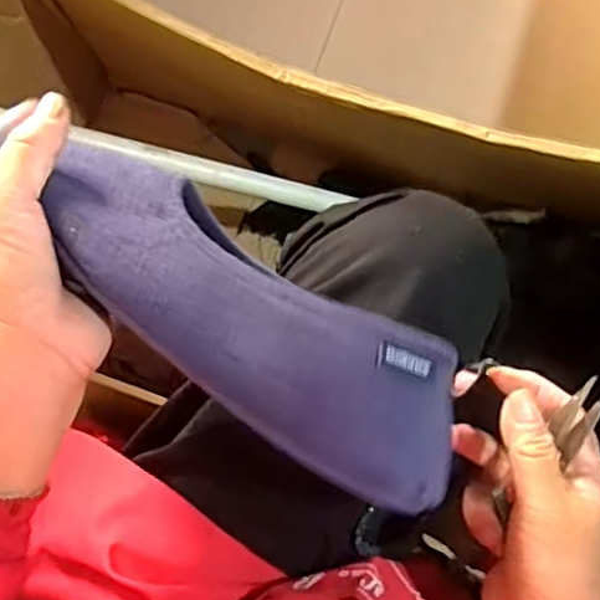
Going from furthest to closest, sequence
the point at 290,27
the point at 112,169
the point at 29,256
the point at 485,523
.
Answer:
the point at 290,27 → the point at 485,523 → the point at 112,169 → the point at 29,256

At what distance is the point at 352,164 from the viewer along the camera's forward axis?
890 mm

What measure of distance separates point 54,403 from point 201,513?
0.406 ft

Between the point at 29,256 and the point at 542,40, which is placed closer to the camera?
the point at 29,256

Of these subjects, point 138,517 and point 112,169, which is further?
point 138,517

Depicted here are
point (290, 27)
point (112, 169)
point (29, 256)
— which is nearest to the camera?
point (29, 256)

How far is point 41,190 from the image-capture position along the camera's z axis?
12.94 inches

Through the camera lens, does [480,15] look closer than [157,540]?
No

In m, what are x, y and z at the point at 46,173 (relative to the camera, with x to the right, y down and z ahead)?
(-0.110, -0.055, 0.331)

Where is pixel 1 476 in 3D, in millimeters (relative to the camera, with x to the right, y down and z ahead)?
(-126, 74, 318)

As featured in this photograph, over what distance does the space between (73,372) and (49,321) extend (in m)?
0.028

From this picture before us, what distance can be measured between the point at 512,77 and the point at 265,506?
711mm

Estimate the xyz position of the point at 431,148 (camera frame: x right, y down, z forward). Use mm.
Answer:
(145, -167, 837)

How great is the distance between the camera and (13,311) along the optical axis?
307 millimetres

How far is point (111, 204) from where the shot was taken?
0.344 metres

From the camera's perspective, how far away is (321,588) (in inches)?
15.62

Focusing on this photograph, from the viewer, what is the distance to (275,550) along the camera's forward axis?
0.416 metres

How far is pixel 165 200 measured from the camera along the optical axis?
1.153 ft

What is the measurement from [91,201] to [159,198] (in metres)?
0.031

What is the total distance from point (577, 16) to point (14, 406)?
36.48 inches

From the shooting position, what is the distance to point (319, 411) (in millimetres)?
330

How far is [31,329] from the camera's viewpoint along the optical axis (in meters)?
0.311

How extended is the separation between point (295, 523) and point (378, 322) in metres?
0.143
